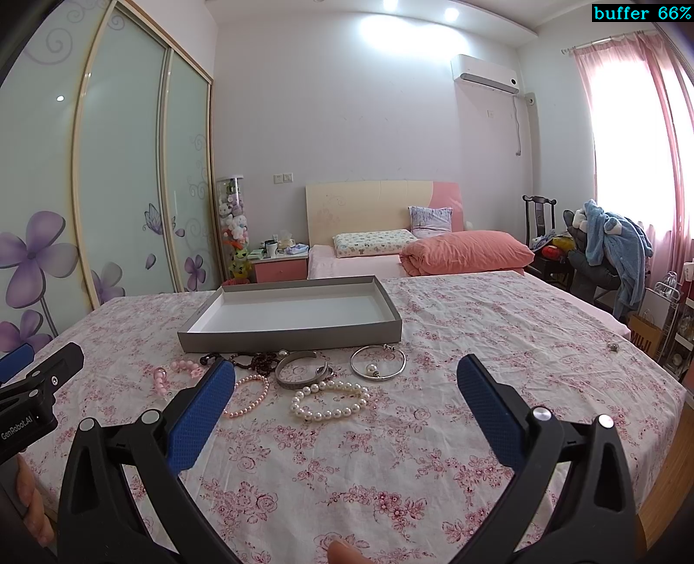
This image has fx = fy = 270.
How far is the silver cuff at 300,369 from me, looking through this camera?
About 31.6 centimetres.
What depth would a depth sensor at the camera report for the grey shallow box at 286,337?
About 34.2 centimetres.
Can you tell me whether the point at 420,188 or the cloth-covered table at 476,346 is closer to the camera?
The cloth-covered table at 476,346.
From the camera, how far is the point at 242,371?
About 31.0 centimetres.
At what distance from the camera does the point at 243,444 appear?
About 20.0 centimetres.
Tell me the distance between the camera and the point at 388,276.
About 157.1 centimetres.
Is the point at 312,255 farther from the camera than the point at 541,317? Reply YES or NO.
YES.
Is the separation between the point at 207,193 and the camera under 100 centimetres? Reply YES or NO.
NO.
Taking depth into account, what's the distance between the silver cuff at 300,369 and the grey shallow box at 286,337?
About 5.0 centimetres.
